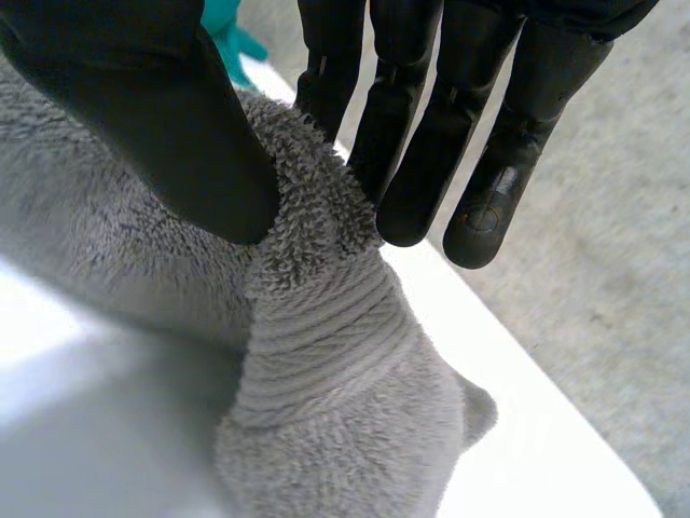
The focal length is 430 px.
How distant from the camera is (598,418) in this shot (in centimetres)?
59.0

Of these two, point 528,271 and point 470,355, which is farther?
point 528,271

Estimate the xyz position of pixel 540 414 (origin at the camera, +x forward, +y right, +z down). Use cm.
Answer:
(48.2, 22.8, 18.2)

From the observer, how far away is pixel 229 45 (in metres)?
0.591

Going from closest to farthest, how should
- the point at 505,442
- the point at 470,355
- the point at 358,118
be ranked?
the point at 505,442 < the point at 470,355 < the point at 358,118

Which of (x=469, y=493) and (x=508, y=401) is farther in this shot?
(x=508, y=401)

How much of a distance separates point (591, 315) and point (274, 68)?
0.648 metres

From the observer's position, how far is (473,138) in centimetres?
62.0

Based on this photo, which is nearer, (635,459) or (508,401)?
(508,401)

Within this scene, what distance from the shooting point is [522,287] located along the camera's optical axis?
2.019ft

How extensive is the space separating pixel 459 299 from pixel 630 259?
0.741ft

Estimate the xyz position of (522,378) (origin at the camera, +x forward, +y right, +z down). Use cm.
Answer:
(52.5, 22.5, 15.2)

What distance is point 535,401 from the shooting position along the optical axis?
50.0 cm

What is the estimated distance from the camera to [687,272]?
1.723ft

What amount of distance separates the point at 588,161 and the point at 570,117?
0.063m

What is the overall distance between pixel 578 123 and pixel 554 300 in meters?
0.242

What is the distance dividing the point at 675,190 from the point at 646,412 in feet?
0.965

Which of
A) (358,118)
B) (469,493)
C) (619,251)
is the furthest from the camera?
(358,118)

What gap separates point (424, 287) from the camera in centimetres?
50.3

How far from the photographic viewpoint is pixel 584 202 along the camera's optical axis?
56.6 cm

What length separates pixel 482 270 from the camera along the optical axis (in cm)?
63.8

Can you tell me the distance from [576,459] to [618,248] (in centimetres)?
27.2

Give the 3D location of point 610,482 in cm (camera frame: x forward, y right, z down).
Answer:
(48.9, 31.3, 26.4)
